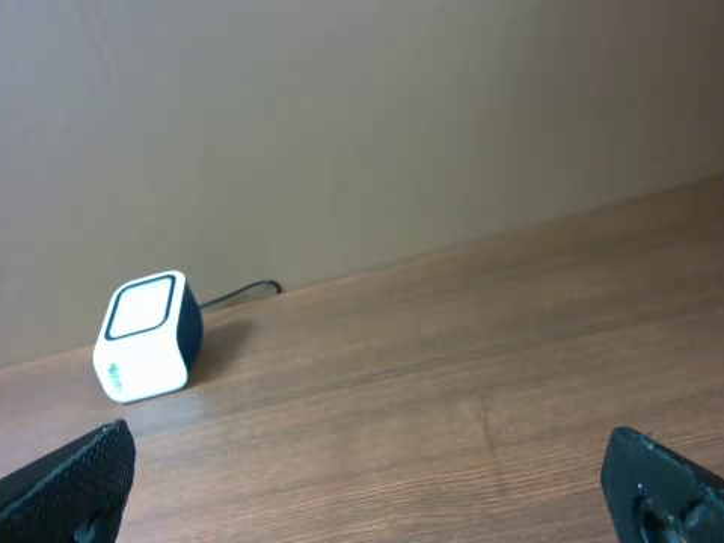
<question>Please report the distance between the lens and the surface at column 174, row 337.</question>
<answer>Looks like 480 mm.</answer>
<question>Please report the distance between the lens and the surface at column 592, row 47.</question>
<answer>Looks like 534 mm.</answer>
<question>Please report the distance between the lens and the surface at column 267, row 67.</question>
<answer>Looks like 530 mm.</answer>
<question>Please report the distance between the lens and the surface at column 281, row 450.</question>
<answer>Looks like 378 mm.</answer>
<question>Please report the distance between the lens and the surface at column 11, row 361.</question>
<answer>Looks like 675 mm.</answer>
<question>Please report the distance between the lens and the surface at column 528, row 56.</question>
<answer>Looks like 535 mm.</answer>
